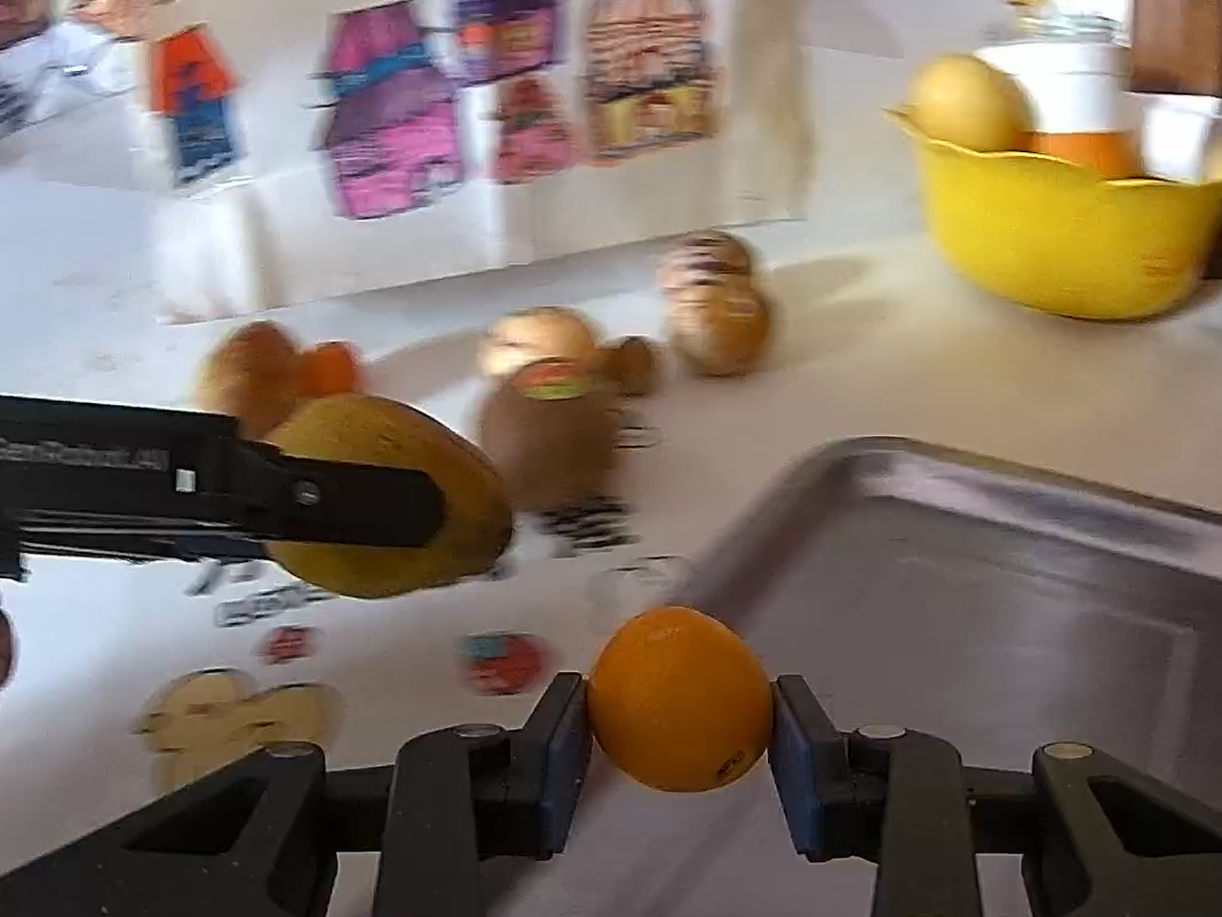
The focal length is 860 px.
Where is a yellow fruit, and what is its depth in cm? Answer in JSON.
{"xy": [679, 696], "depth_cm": 12.2}
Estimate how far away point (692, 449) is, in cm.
34.7
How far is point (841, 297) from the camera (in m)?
0.466
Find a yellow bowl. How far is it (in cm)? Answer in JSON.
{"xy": [1041, 231], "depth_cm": 38.5}
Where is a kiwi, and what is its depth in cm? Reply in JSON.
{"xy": [552, 418], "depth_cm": 29.3}
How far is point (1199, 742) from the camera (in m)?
0.200
